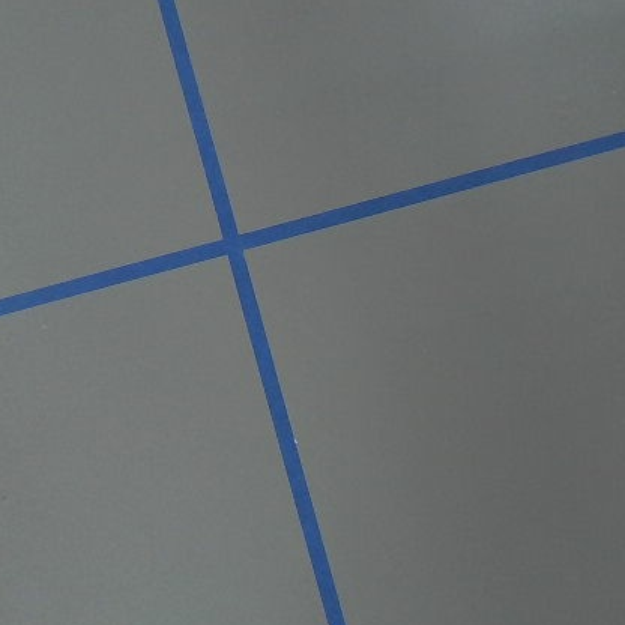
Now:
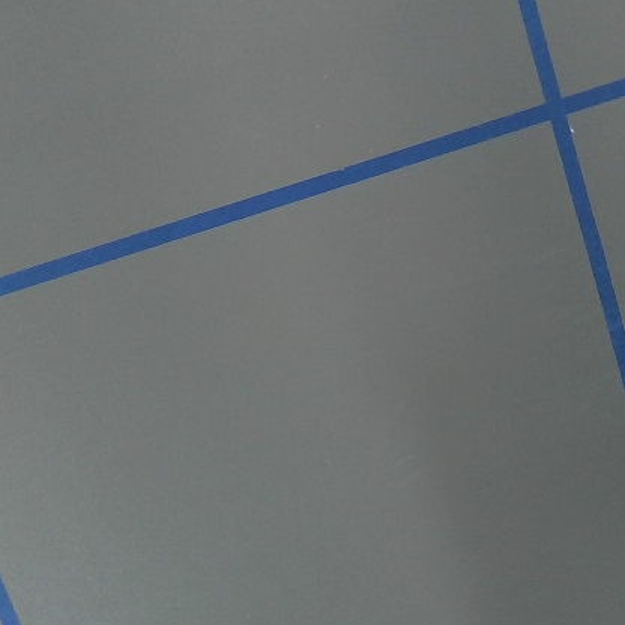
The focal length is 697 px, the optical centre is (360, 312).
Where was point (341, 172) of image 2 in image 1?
out of view
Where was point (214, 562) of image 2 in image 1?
[507, 492]
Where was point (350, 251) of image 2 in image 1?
out of view
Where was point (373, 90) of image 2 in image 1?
out of view
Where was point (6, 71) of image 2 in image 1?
[357, 37]
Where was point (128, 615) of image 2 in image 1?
[423, 540]
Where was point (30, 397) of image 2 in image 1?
[352, 318]
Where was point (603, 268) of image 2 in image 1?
out of view
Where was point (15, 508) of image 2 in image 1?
[328, 423]
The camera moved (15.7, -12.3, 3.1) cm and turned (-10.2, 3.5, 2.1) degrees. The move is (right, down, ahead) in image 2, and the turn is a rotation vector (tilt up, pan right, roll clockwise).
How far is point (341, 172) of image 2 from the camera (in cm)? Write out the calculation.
In image 1: out of view, so can't triangulate
Depth ~ 40.8 cm
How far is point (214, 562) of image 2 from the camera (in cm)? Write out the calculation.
In image 1: (507, 492)
Lens distortion: small
Corrected for the turn = (507, 492) rotated by (10.2, -3.5, -2.1) degrees = (463, 358)
Disparity in x = 463 - 214 = 249 px
Pixels from centre = 463 - 360 = 103 px
Depth = (focal length * move right - pixels from centre * move ahead) / disparity = (697 * 15.7 - 103 * 3.1) / 249 = (10942.9 - 319.3) / 249 = 10623.6 / 249 = 42.7 cm
